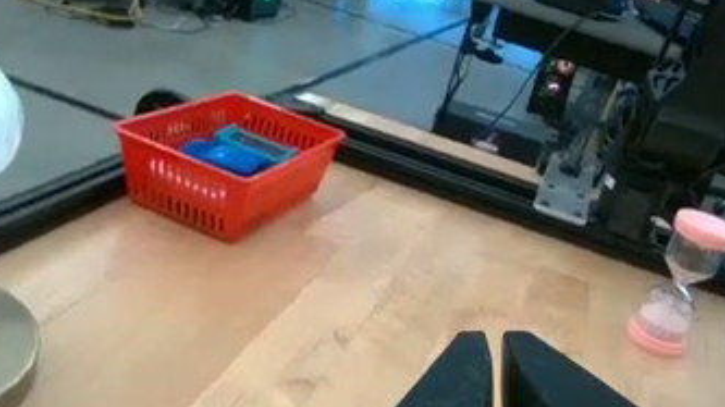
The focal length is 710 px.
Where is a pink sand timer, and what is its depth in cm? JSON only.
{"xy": [704, 233], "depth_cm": 46.9}
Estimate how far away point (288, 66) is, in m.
3.842
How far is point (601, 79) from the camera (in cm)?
102.4
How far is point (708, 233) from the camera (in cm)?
46.9
